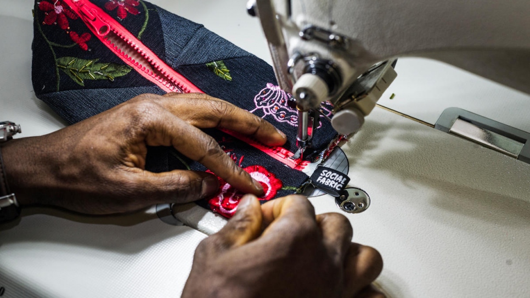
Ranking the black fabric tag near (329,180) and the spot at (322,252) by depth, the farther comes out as the black fabric tag near (329,180).
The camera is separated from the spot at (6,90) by 43.7 centimeters.
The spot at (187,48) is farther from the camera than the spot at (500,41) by 13.9 centimeters.
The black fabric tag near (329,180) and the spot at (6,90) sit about 24.7 centimeters from each other.
